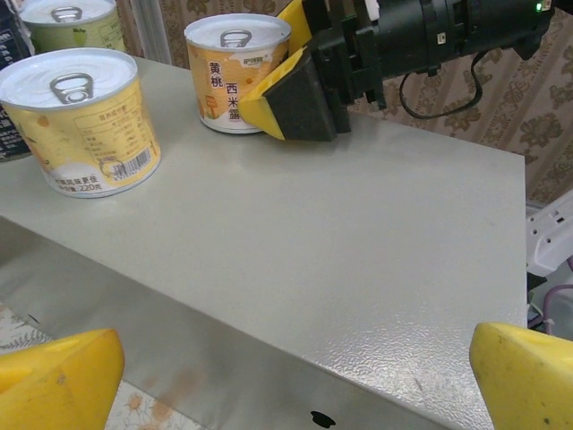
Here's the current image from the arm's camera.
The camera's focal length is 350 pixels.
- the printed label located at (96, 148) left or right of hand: Left.
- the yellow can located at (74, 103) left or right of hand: Left.
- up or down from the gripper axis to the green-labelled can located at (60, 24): Up.
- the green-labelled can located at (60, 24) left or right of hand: Left.
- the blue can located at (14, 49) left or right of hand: Left.
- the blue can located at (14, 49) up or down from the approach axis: Up.
